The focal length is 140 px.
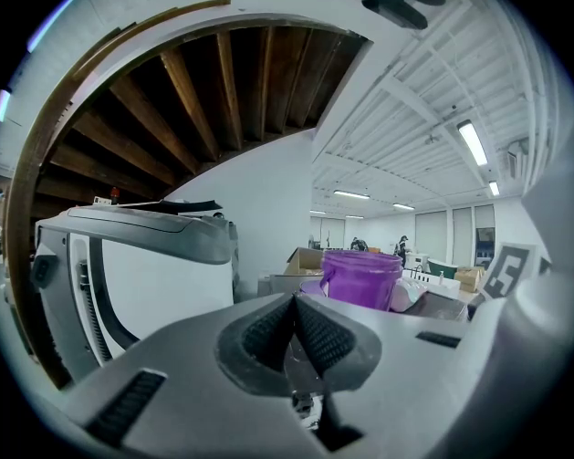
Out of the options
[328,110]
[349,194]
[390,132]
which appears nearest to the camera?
[328,110]

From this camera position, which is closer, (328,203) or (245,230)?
(245,230)

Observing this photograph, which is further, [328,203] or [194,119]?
[328,203]

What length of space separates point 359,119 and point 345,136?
39.1 centimetres

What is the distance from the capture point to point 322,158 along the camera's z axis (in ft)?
7.921

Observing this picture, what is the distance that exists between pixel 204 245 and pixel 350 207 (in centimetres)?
485.6

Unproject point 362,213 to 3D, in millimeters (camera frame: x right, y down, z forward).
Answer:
(2766, -597, 4630)

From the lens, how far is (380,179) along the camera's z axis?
9.368 ft

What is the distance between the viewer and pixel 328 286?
0.813 feet

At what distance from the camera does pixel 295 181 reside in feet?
5.348

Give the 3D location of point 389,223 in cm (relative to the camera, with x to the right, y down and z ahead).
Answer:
(400.0, -24.0, 465.2)

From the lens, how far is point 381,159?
2195 mm

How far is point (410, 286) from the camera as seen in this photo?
29.9 centimetres

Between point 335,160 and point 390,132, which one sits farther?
point 335,160

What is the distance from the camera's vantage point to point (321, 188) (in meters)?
3.937

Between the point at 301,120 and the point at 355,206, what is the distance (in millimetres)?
3734

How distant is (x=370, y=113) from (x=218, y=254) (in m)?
2.174

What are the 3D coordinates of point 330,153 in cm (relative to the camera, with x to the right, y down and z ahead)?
(83.2, -145.0, 236.1)

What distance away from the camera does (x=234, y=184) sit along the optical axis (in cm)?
142.7

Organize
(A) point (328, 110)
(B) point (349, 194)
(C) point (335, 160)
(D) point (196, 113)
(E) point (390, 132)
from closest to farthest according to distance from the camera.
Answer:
(D) point (196, 113)
(A) point (328, 110)
(E) point (390, 132)
(C) point (335, 160)
(B) point (349, 194)

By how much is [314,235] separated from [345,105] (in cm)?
419.9

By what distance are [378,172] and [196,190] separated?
3430 millimetres

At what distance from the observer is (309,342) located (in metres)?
0.080
